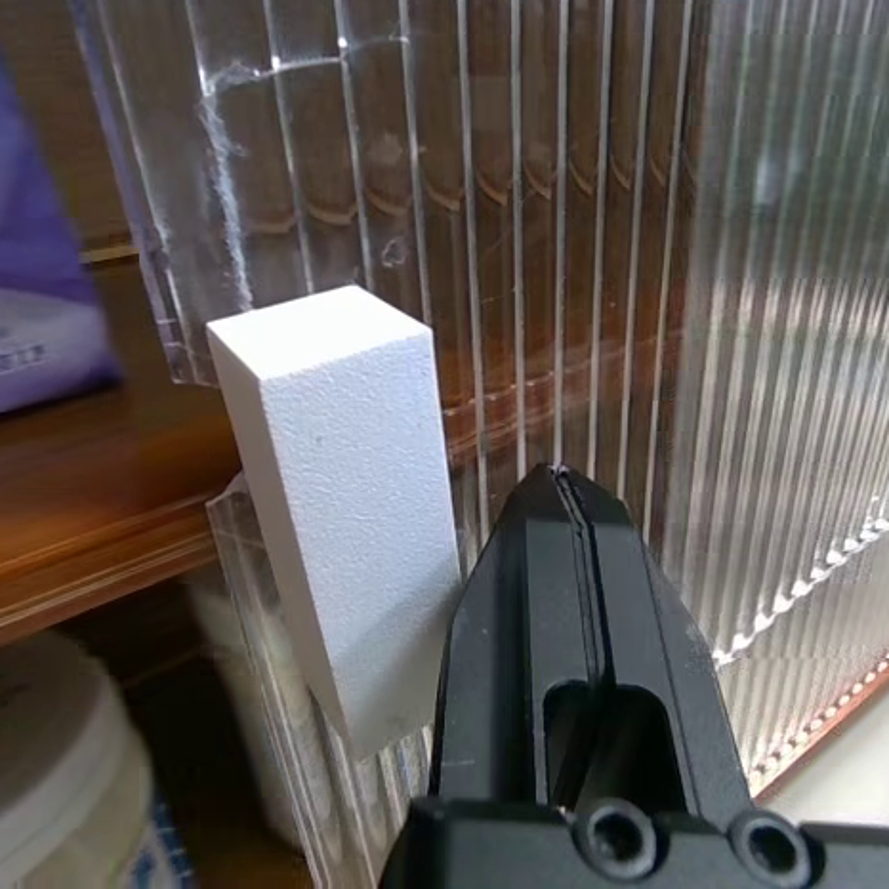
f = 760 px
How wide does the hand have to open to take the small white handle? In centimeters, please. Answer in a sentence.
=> From the image, the width of the small white handle is estimated at 2.3 centimeters.
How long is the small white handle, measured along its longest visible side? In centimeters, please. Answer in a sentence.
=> The real-world length of the small white handle comes to approximately 5.5 centimeters.
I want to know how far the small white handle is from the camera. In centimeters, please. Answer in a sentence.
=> In camera coordinates, the small white handle has a depth of 8.1 centimeters.
